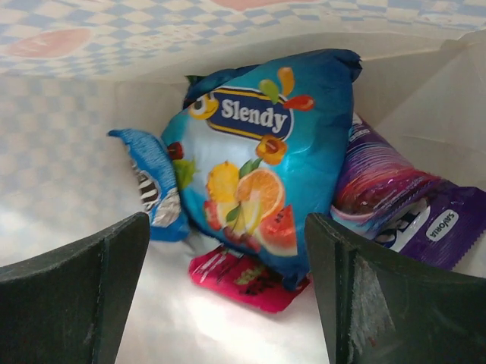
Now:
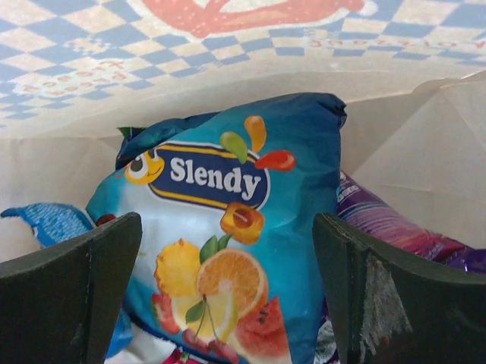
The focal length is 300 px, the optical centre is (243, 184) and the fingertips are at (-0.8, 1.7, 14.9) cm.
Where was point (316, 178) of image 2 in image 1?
[330, 118]
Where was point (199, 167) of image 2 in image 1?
[243, 107]
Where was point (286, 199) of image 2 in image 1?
[305, 133]
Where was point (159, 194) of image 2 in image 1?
[213, 127]
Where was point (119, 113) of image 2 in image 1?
[189, 62]
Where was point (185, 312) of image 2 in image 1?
[226, 214]
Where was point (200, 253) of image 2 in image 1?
[239, 172]
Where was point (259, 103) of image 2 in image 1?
[291, 57]
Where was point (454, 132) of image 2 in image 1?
[473, 89]
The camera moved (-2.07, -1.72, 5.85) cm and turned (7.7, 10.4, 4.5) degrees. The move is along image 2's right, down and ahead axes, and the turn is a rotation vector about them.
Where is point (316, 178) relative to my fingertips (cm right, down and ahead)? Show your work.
In image 1: (330, 118)
Lens distortion: small
With the camera's turn undone = (330, 118) rotated by (-7.7, -10.4, -4.5) degrees = (269, 157)
Shift in x = 269 - 316 = -47 px
Pixels from centre = 269 - 243 = 26 px
Depth = (focal length * move right - pixels from centre * move ahead) / shift = (300 * (-2.07) - 26 * 5.85) / (-47) = (-621 - 152.1) / (-47) = -773.1 / (-47) = 16.4 cm
Right of the camera = (x - centre x) * depth / focal length = (316 - 243) * 16.4 / 300 = 4.0 cm
Down from the camera = (y - centre y) * depth / focal length = (178 - 184) * 16.4 / 300 = -0.3 cm
From the fingertips = (right, down, depth) - fingertips = (4.0, -0.3, 16.4) - (-0.8, 1.7, 14.9) = (4.8, -2.0, 1.5) cm
Between the fingers? no
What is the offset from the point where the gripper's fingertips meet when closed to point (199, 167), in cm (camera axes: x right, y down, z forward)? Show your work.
In image 1: (243, 107)
Lens distortion: small
With the camera's turn undone = (243, 107) rotated by (-7.7, -10.4, -4.5) degrees = (184, 150)
Shift in y = 150 - 167 = -17 px
Pixels from centre = 150 - 184 = -34 px
Depth = (focal length * move down - pixels from centre * move ahead) / shift = (300 * (-1.72) - (-34) * 5.85) / (-17) = (-516 - (-198.9)) / (-17) = -317.1 / (-17) = 18.7 cm
Right of the camera = (x - centre x) * depth / focal length = (199 - 243) * 18.7 / 300 = -2.7 cm
Down from the camera = (y - centre y) * depth / focal length = (167 - 184) * 18.7 / 300 = -1.1 cm
From the fingertips = (right, down, depth) - fingertips = (-2.7, -1.1, 18.7) - (-0.8, 1.7, 14.9) = (-1.9, -2.8, 3.8) cm
Between the fingers? no
